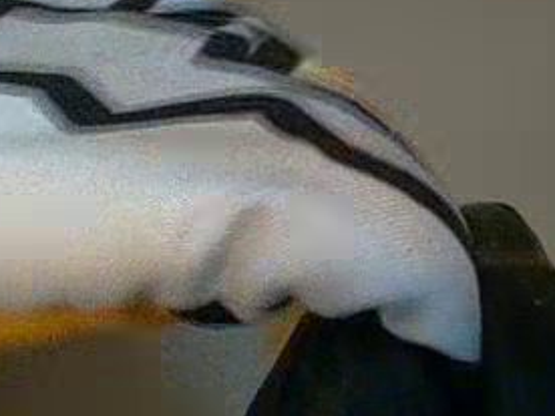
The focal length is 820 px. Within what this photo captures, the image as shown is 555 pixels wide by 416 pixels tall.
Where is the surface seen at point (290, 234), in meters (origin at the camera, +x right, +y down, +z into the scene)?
(0.001, 0.002, 0.064)

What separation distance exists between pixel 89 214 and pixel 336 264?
0.069 feet

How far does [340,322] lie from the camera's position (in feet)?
0.22

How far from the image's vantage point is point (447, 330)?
0.06 meters

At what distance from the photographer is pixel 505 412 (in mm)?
60

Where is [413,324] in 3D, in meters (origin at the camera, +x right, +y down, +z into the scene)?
(0.011, 0.009, 0.064)

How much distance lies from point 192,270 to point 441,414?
0.89 inches

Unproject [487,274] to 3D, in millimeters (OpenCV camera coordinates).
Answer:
(18, 6, 68)

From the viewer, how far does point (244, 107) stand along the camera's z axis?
0.08m

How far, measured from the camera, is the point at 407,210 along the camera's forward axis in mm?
65

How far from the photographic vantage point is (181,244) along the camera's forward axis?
0.07 m

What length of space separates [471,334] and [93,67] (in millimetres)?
60

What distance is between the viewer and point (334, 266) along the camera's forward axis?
0.208 feet

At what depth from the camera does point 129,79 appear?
0.09m

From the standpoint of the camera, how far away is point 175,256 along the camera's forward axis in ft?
0.22
